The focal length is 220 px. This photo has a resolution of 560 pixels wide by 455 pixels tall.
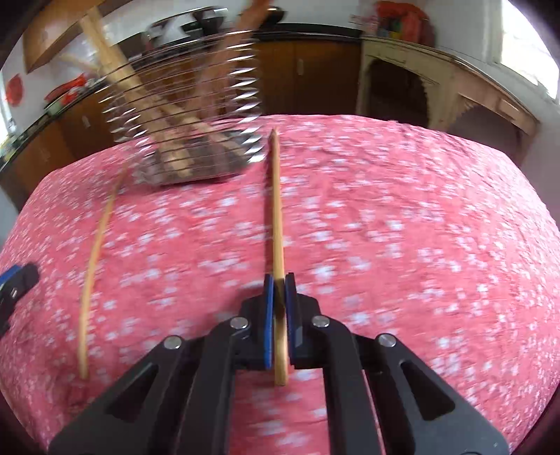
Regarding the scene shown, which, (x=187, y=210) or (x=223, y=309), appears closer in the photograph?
(x=223, y=309)

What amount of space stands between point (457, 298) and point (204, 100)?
23.7cm

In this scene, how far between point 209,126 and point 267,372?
17.7 cm

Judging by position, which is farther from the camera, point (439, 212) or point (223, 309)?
point (439, 212)

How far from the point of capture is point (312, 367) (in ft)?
0.21

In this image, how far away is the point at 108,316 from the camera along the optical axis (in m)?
0.11

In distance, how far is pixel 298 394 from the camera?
85 millimetres

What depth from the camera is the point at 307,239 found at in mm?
145

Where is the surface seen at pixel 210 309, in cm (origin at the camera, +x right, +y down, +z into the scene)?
(-4.0, 4.7, 11.6)

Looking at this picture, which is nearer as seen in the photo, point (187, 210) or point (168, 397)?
point (168, 397)

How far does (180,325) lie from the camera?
0.11 metres

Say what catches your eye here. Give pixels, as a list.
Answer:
- wire utensil basket (185, 137)
- pale side table (455, 87)

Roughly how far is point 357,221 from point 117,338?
0.631 feet

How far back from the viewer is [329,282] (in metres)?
0.12

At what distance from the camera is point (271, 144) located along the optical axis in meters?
0.22

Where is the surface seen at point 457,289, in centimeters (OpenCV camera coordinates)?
(13.0, 4.5, 11.2)

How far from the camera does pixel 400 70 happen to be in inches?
25.29

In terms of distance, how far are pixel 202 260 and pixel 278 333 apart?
0.07m
